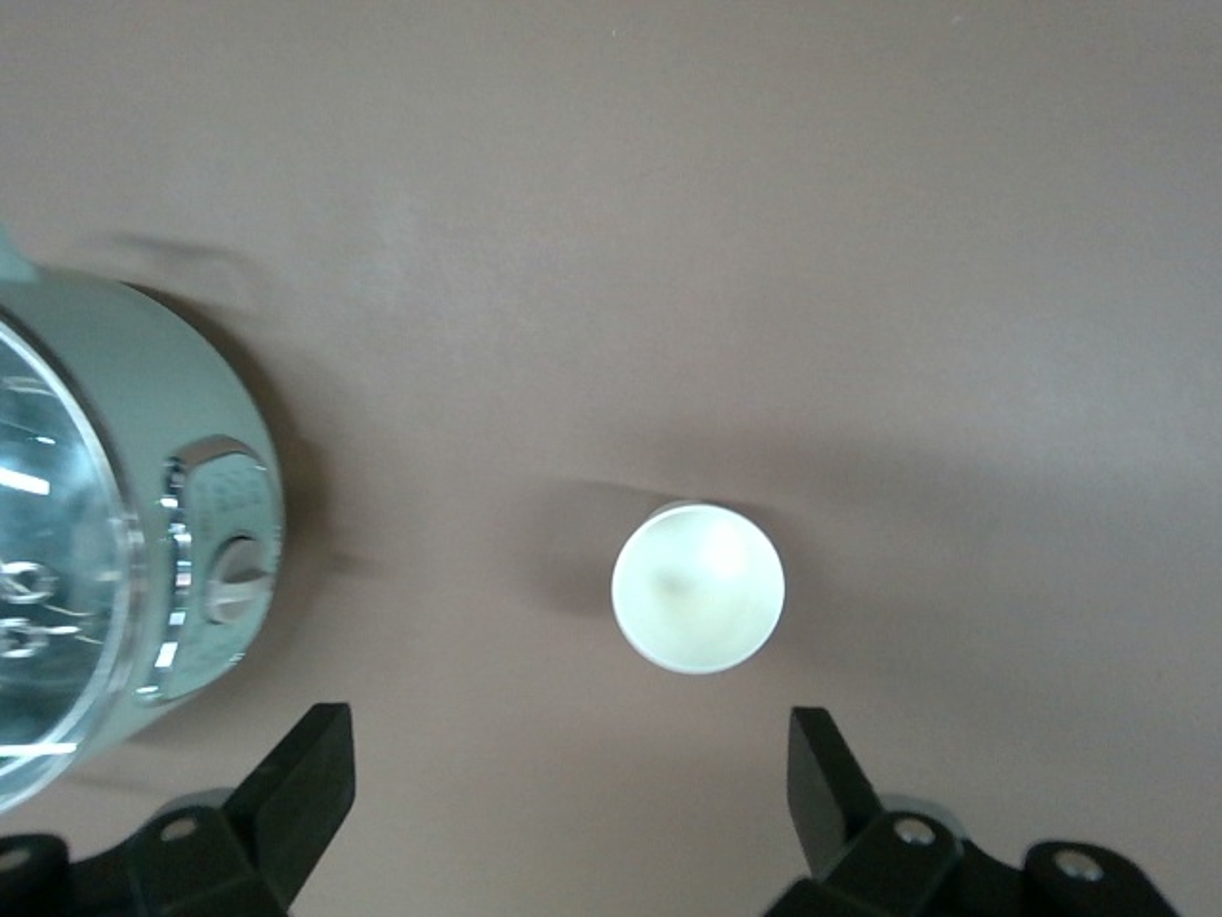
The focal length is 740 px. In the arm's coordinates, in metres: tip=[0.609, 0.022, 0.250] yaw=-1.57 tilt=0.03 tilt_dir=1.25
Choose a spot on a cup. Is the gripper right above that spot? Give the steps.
Cup: pixel (697, 581)
Spot straight below the gripper: (611, 543)
Gap right in the image ≈ 0.042 m
Gap up in the image ≈ -0.006 m
Image right, in the arm's axes = (cos(yaw), sin(yaw)) = (cos(-1.57), sin(-1.57)) = (0.001, -1.000)
Image up, in the arm's axes = (-sin(yaw), cos(yaw)) = (1.000, 0.001)
Move = gap right * image right + gap up * image up = 0.042 * (0.001, -1.000) + (-0.006) * (1.000, 0.001) = (-0.006, -0.042) m
New position = tip + move = (0.609, 0.022) + (-0.006, -0.042) = (0.603, -0.020) m
Distance to move = sqrt((-0.006)^2 + (-0.042)^2) = 0.042 m
Lined up (within 0.02 m)? 0.042 >= 0.02, so no
